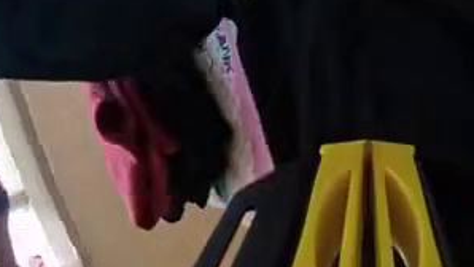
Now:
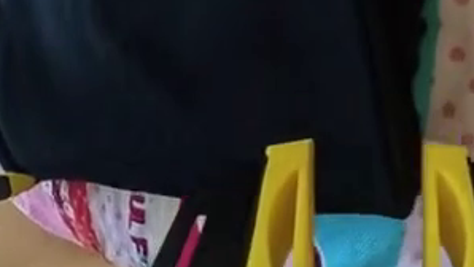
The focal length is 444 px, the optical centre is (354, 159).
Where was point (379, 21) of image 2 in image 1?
moved
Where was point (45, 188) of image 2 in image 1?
hidden
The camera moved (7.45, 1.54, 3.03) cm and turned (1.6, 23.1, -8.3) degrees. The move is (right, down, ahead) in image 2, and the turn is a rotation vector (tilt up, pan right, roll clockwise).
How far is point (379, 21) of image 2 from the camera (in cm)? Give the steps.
Match in image 1: it moved, so can't triangulate
Depth by eye: about 19.4 cm
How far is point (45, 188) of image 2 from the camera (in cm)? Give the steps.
Match in image 1: hidden, so can't triangulate
Depth by eye: about 46.7 cm
